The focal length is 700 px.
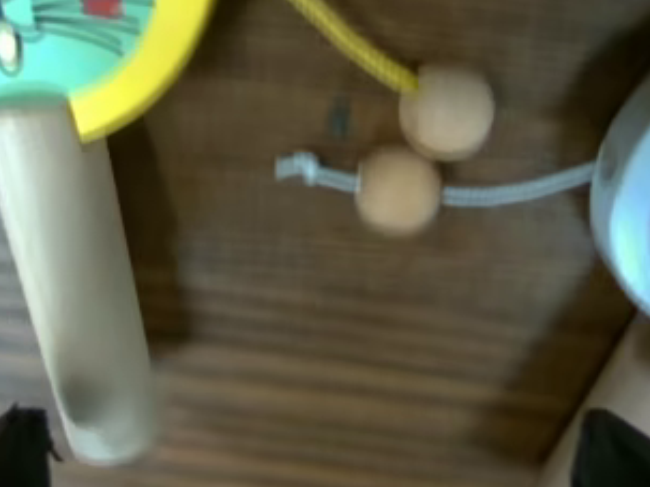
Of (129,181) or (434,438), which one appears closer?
(129,181)

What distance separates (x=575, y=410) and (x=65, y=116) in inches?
4.08

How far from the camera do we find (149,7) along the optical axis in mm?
77

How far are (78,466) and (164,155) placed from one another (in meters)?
0.076

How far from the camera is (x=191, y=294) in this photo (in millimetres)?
114

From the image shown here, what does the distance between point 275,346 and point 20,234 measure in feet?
0.156

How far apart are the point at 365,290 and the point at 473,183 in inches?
1.00

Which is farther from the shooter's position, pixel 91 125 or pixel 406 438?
pixel 406 438

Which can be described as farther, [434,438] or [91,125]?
[434,438]

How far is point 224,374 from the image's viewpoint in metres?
0.126

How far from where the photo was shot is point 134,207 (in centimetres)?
10.4

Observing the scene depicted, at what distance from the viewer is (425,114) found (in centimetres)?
8.9

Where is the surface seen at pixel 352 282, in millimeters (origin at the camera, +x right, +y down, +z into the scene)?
(4, 6, 113)

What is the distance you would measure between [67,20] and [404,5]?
41 millimetres

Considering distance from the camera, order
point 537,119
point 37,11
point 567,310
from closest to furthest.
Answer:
point 37,11, point 537,119, point 567,310

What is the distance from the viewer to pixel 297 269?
4.39 inches

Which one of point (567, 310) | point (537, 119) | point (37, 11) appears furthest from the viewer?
point (567, 310)

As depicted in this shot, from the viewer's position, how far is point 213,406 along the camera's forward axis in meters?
0.131

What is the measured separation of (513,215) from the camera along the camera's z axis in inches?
4.19

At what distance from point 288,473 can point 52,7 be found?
101 millimetres

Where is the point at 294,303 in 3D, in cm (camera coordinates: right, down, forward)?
(-0.5, 1.0, 11.6)

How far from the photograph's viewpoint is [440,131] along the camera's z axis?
0.089 meters

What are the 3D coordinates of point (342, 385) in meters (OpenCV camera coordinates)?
(0.003, 0.025, 0.128)
